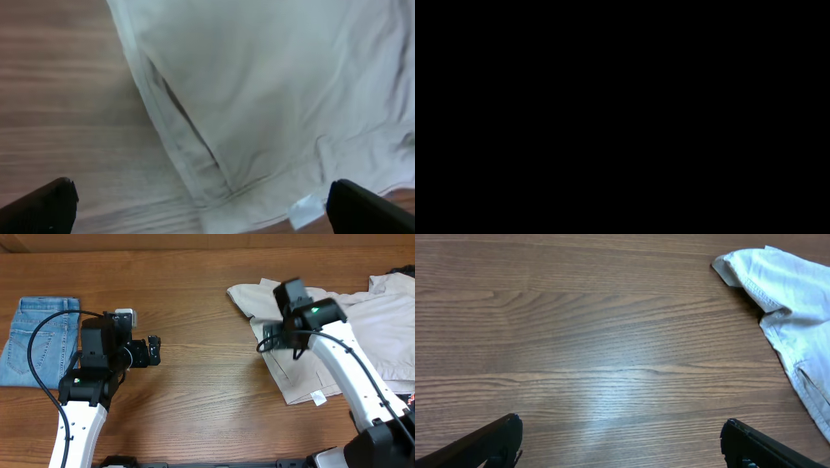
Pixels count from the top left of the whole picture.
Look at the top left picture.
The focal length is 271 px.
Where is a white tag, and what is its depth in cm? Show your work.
Pixel: (303, 211)
Edge pixels: (289, 220), (321, 201)
Apparent span = sqrt((321 - 289)**2 + (220 - 201)**2) = 37 px
Physical span ~ 3.8 cm
Distance = focal length * physical span / apparent span = 271 * 3.8 / 37 = 27.8 cm
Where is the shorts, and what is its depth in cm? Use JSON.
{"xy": [288, 54], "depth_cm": 24.3}
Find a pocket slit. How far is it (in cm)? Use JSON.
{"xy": [174, 99], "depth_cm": 24.0}
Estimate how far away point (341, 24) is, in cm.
24.3
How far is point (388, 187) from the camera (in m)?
0.28
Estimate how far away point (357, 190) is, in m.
0.08
